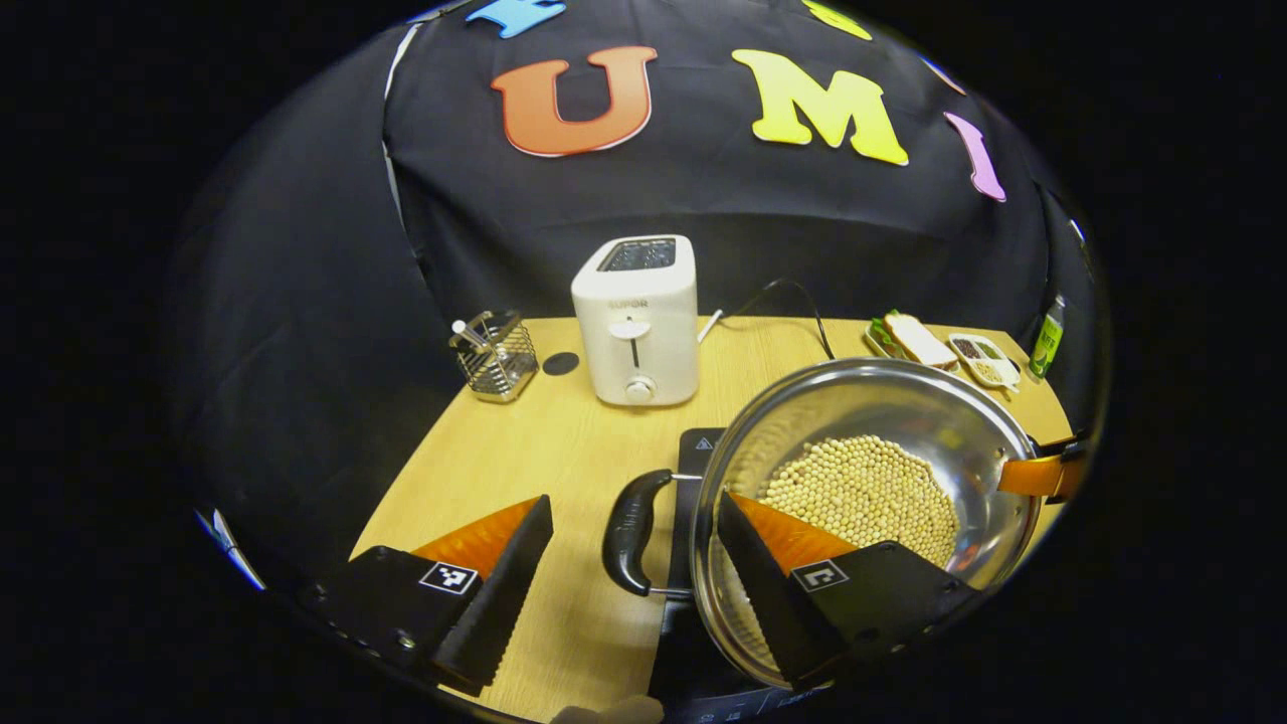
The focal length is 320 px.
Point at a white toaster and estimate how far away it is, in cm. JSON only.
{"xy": [636, 278], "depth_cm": 27.7}
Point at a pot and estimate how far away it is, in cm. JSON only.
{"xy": [896, 400], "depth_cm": 19.2}
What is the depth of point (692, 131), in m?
0.380
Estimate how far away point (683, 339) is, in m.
0.300
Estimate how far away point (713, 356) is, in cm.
43.2
